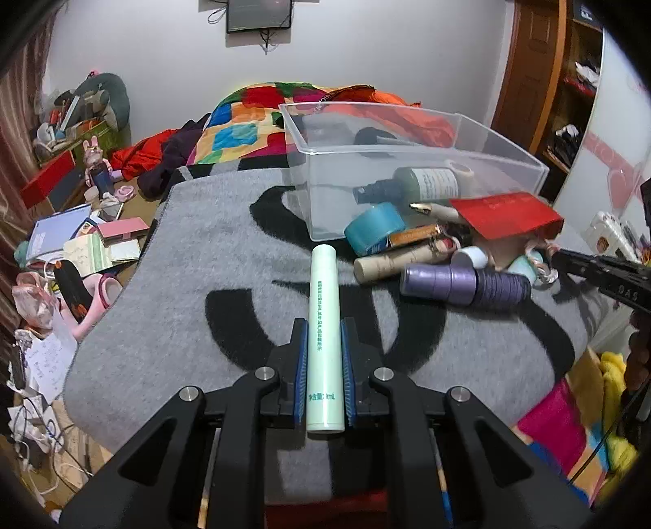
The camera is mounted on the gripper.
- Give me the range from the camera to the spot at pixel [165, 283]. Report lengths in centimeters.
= 15.0
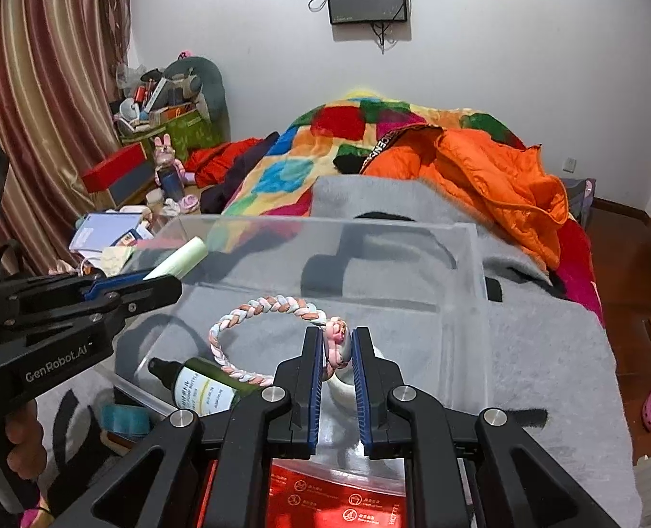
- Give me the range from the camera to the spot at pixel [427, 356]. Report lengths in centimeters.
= 19.4
